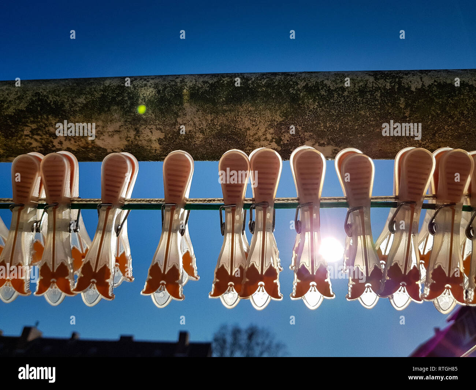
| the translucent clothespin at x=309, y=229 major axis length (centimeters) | 7.8 |
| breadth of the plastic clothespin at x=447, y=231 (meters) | 0.016 |
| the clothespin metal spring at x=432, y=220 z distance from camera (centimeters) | 16.8 |
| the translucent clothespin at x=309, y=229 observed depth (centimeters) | 16.4 |
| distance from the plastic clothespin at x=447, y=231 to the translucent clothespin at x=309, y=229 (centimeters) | 7.0 |
